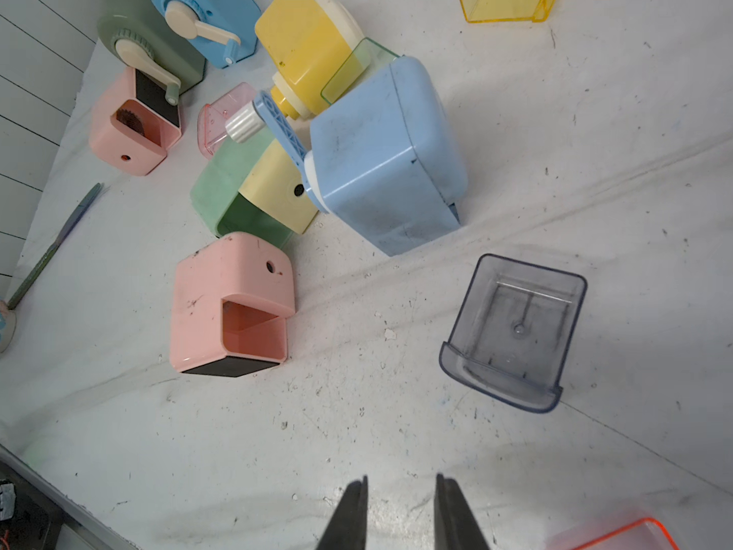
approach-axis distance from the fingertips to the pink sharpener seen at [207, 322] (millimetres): 117
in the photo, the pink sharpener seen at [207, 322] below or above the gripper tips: above
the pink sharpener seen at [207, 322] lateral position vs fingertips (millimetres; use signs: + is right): -119
